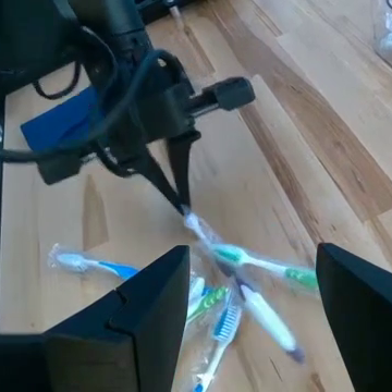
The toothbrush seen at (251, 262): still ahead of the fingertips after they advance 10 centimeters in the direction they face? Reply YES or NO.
YES.
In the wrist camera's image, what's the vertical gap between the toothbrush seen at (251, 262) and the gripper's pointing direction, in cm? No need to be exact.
11 centimeters down.
